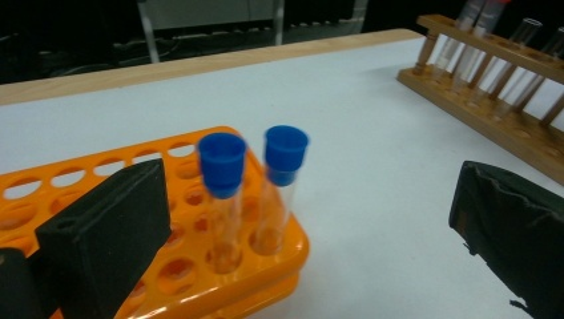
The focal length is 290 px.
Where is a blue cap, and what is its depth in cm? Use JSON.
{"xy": [222, 148], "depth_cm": 9.8}
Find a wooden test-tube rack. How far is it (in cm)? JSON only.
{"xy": [526, 134], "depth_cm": 30.2}
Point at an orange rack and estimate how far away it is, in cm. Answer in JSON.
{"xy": [181, 290], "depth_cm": 12.8}
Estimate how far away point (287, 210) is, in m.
0.129
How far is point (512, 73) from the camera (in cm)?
32.6
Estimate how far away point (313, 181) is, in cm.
25.1
